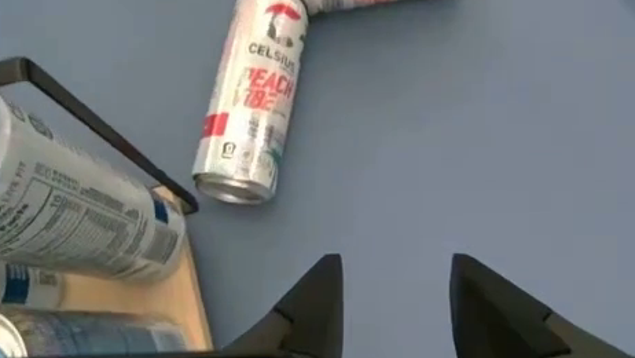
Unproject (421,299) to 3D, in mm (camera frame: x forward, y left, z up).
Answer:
(299, -72, -84)

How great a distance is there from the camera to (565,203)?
310 millimetres

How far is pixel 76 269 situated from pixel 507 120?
30.0cm

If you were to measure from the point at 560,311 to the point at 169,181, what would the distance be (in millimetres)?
275

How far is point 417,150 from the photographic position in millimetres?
335

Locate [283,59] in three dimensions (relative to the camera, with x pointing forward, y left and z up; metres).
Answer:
(0.320, 0.023, 0.084)

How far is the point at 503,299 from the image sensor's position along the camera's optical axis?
0.247 feet

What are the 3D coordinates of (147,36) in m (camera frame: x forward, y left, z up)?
(0.393, 0.142, 0.120)

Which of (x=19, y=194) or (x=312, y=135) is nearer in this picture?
(x=19, y=194)

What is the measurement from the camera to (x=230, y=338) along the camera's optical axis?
30.6 centimetres

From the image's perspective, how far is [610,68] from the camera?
341 millimetres

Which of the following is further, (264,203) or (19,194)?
(264,203)

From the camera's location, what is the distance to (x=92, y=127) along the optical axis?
0.21 metres

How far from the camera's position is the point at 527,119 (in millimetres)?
335

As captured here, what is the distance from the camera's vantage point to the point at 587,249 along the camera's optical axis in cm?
29.7

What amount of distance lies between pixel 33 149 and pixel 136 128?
0.21 m

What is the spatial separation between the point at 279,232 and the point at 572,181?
0.726ft

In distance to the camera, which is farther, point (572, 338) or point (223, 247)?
point (223, 247)

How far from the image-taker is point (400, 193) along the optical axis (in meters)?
0.33

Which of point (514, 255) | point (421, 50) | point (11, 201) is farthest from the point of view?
point (421, 50)

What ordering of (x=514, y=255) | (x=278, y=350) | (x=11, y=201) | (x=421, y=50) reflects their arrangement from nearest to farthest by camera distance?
(x=278, y=350) < (x=11, y=201) < (x=514, y=255) < (x=421, y=50)

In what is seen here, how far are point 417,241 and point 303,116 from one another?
132 mm

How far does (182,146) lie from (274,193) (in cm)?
9.5
